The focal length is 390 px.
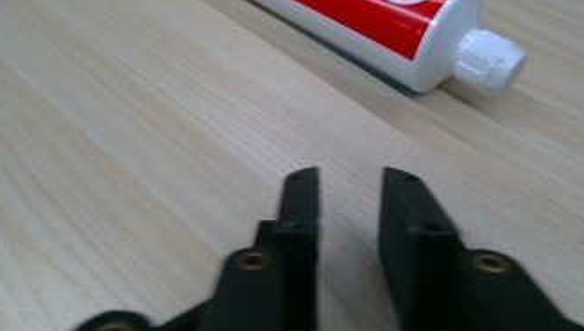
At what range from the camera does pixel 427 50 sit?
121 mm

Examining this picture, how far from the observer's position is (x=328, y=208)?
0.415ft

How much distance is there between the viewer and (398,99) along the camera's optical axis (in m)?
0.147

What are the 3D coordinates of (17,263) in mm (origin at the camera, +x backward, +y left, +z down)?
(-125, 86, 31)

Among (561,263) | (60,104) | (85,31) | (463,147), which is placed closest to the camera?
(561,263)

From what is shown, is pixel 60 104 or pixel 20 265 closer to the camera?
pixel 20 265

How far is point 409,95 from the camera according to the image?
148 millimetres

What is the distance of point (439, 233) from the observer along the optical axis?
69 mm

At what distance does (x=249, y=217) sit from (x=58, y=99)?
98 millimetres

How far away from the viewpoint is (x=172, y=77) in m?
0.162

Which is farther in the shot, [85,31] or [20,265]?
[85,31]

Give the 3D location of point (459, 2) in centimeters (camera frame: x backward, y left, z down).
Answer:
(-11.8, -5.2, -5.0)

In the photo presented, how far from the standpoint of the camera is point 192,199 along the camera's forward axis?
0.434ft

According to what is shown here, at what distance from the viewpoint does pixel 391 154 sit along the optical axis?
135 mm

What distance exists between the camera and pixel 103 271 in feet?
0.399

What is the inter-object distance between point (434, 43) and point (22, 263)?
5.77 inches

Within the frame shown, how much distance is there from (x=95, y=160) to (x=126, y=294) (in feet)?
0.173

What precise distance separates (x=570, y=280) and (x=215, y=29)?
0.535 ft

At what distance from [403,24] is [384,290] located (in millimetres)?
83

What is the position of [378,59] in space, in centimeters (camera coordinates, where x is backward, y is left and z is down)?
(-13.6, -3.1, -3.7)

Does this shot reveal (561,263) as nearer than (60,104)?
Yes

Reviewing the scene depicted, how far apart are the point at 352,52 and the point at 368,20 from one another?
17 mm

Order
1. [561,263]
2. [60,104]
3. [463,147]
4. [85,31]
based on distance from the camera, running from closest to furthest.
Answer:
[561,263], [463,147], [60,104], [85,31]
